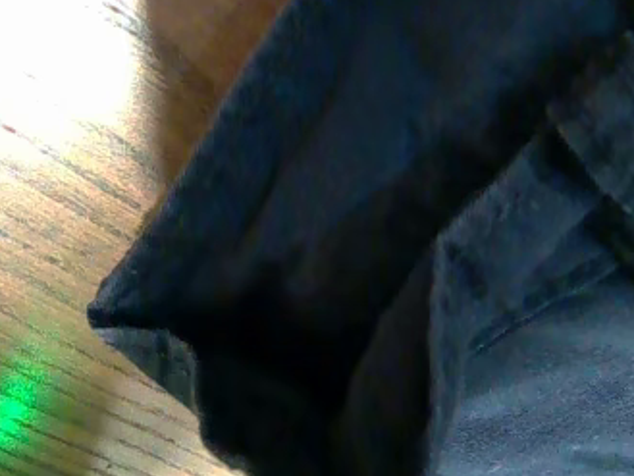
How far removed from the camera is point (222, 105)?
0.253ft

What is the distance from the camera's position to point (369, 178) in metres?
0.085

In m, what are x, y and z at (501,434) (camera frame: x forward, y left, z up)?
(0.119, -0.036, -0.038)

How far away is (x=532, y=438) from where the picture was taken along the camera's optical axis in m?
0.121

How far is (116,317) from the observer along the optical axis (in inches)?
3.63

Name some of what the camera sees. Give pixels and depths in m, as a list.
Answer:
- green glow (10, 407): 0.114 m

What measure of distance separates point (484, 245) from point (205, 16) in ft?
0.158

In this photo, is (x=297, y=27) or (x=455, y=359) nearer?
(x=297, y=27)

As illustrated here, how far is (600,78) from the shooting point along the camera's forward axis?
75mm

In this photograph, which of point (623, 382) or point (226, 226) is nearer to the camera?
point (226, 226)

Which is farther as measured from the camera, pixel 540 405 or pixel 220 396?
pixel 540 405

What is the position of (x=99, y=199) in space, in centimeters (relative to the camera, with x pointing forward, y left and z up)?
(8.8, 3.0, 0.5)

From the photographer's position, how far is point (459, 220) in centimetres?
8.7

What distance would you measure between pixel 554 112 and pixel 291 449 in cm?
5.4

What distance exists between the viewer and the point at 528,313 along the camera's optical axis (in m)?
0.098

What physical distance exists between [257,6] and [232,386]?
53 millimetres

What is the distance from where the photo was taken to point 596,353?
10.4 centimetres

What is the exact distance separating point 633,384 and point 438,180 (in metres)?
0.059
